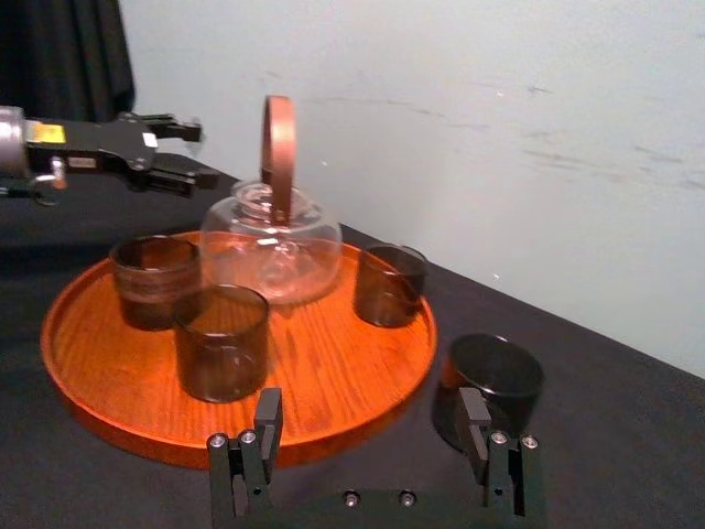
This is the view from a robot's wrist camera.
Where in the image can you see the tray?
[100, 352]

